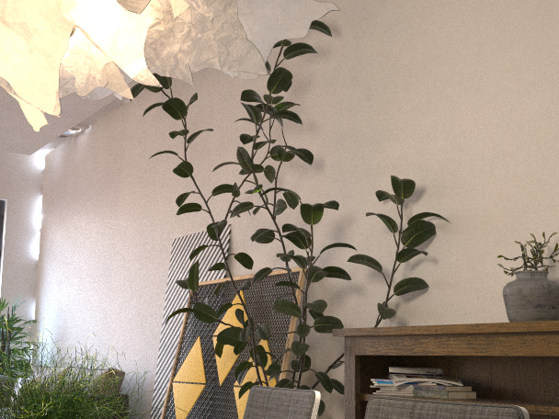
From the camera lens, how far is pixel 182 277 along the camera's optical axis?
6.62 meters

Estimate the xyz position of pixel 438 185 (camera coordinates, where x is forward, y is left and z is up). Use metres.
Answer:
(4.40, -0.84, 0.13)

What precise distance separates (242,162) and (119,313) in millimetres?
3561

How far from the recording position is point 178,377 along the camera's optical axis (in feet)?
20.0

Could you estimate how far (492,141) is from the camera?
4.13 meters

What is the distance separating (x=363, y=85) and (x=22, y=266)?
246 inches

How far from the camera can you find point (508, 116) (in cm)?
406

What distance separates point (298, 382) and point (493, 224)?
53.0 inches

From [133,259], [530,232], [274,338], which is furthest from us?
[133,259]

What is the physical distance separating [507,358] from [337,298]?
4.44 ft

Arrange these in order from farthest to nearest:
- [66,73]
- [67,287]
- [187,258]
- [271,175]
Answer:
1. [67,287]
2. [187,258]
3. [271,175]
4. [66,73]

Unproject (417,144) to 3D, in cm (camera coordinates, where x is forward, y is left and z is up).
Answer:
(457, -76, 36)

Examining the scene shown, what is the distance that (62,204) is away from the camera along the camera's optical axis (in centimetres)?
944

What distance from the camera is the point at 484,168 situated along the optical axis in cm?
415

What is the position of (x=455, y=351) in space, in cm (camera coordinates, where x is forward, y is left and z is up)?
(360, -77, -62)

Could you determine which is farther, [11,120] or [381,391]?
[11,120]

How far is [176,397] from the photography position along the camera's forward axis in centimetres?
600

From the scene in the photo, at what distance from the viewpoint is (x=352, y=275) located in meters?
4.90

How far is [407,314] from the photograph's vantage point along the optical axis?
14.7ft

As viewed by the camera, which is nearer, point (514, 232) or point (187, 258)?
point (514, 232)

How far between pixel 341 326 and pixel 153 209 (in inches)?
135

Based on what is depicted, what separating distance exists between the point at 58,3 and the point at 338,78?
3.83 metres

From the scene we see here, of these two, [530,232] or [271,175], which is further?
[271,175]
